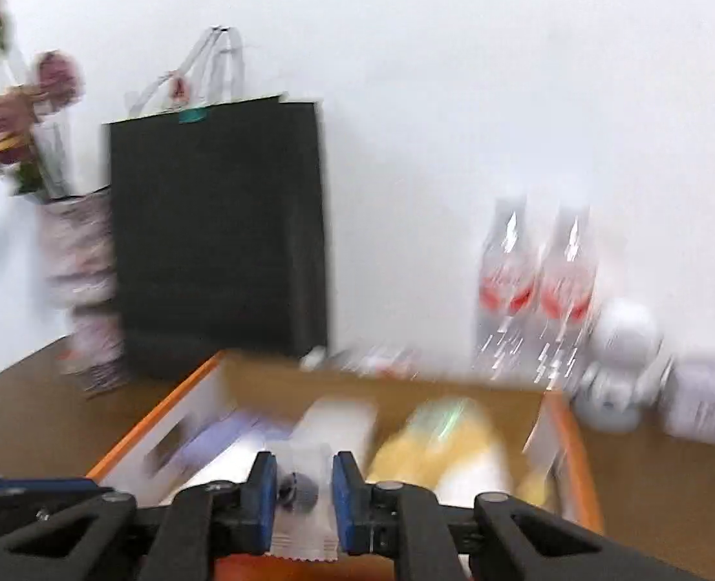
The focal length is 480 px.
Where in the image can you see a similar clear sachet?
(303, 492)

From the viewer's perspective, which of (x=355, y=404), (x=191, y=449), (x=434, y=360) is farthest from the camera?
(x=434, y=360)

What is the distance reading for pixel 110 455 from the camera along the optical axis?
0.980 feet

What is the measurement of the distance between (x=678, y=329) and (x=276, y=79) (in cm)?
56.5

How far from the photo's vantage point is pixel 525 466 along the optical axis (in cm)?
40.5

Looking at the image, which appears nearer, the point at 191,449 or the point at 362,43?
the point at 191,449

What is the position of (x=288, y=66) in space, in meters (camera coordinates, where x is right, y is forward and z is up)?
(-0.075, 0.528, 0.271)

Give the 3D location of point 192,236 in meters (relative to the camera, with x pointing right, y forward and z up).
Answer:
(-0.177, 0.501, 0.062)

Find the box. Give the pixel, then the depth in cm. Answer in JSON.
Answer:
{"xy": [571, 446], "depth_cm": 31.9}

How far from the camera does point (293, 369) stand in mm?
451

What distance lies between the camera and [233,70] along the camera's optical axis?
1.783 feet

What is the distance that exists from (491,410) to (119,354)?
487 millimetres

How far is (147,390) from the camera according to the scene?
0.538 meters

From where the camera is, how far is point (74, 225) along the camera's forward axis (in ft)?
1.757

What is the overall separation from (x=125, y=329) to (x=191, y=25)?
1.350 ft

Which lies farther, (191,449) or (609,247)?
(609,247)

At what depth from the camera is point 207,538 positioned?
2.70 inches

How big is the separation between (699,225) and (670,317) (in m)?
0.116

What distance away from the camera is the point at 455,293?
1.834 ft
